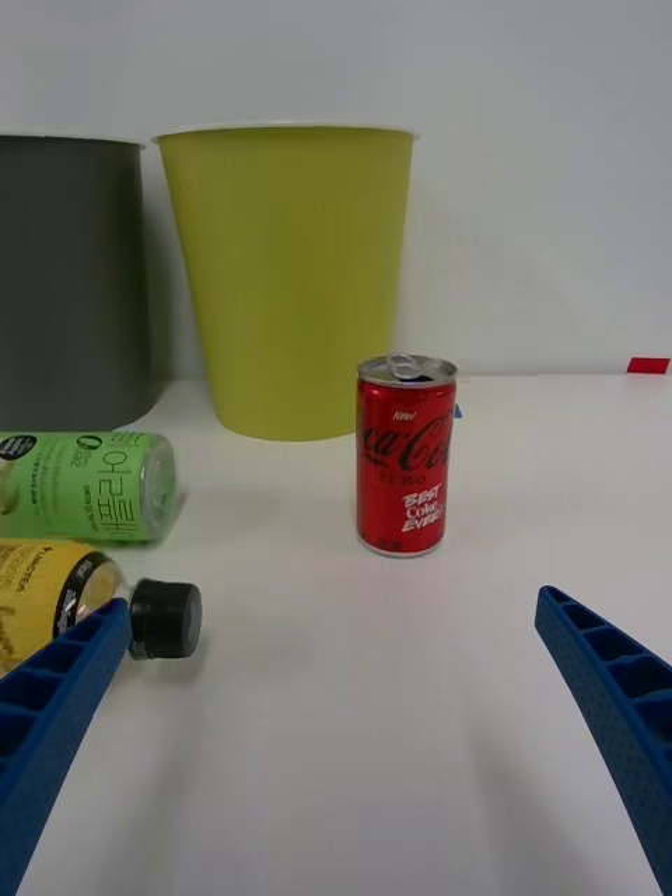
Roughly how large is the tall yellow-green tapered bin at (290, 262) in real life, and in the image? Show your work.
Physical size ≈ 22.5 cm
Edge pixels: (285, 125), (285, 438)
Size in the image = 438 − 125 = 313 px
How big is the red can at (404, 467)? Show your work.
Physical size ≈ 11.0 cm
Edge pixels: (401, 555), (408, 356)
Size in the image = √((408 − 401)² + (555 − 356)²) = 199 px
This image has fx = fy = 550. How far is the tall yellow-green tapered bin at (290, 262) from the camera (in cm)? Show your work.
Depth = focal length × physical size ÷ size in the image = 550 × 22.5 ÷ 313 = 39.5 cm
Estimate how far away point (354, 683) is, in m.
0.234
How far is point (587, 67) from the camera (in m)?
0.481
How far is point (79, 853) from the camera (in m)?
0.175
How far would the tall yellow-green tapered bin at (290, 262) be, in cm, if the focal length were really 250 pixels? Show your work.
Depth = focal length × physical size ÷ size in the image = 250 × 22.5 ÷ 313 = 18.0 cm
